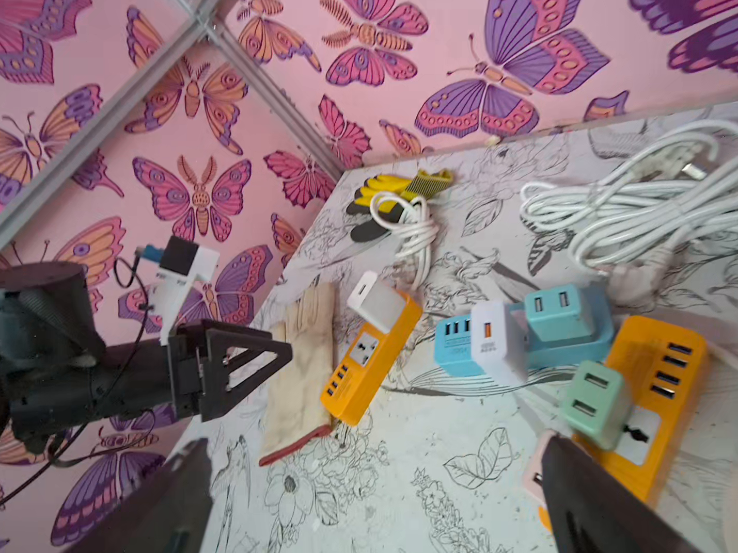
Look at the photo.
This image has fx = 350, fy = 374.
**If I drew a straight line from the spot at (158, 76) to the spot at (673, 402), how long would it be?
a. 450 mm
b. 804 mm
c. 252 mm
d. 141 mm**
b

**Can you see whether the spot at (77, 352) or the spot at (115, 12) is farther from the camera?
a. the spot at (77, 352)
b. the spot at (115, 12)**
b

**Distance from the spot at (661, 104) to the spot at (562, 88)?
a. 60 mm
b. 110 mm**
b

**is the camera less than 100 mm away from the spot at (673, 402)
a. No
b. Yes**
a

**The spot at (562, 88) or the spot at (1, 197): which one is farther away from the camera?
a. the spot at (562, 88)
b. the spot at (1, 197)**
b

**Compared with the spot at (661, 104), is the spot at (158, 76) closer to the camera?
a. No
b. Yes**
a

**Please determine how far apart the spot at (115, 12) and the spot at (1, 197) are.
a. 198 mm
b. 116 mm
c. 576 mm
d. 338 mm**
d

